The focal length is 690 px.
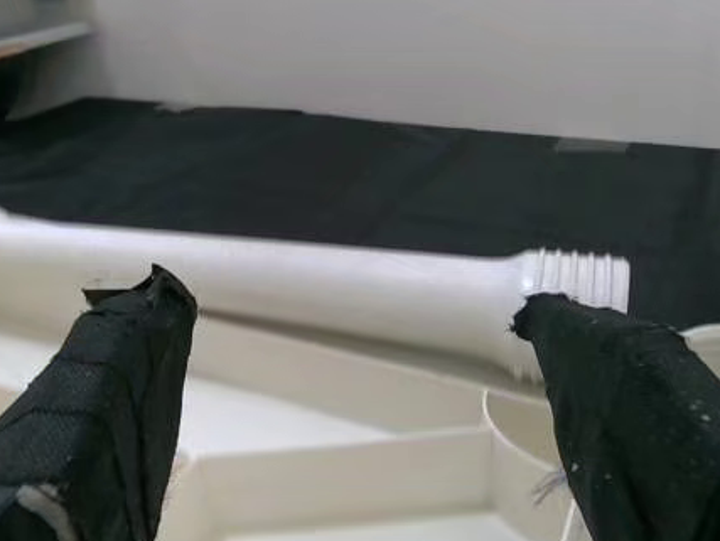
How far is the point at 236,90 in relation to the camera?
2.622ft

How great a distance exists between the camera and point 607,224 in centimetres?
47.8

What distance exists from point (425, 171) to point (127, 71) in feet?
1.61

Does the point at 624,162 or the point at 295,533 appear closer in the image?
the point at 295,533

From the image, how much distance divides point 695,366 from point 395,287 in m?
0.22

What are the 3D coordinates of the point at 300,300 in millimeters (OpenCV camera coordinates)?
(-27, 14, 312)

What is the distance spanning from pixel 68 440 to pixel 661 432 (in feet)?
0.19

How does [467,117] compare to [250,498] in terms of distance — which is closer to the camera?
[250,498]

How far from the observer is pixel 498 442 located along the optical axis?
0.25 meters

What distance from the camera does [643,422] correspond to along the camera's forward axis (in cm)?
7.5

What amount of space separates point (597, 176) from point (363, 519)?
386 mm

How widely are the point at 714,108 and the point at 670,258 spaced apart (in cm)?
21.5

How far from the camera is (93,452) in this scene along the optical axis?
64 millimetres

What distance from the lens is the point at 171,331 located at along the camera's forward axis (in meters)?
0.09

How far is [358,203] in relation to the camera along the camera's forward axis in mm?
534

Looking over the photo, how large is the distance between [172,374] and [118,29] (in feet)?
2.83

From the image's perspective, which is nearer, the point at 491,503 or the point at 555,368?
the point at 555,368

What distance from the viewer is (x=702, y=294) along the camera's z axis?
39.2 cm

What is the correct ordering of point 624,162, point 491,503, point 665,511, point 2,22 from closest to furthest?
point 665,511 → point 491,503 → point 624,162 → point 2,22

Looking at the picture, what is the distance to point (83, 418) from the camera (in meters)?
0.07

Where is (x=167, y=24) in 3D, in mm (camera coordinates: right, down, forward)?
(-234, -300, 804)

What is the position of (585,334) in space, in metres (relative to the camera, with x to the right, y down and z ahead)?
(0.029, 0.008, 0.090)

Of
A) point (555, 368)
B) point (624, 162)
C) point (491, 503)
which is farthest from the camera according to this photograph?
point (624, 162)
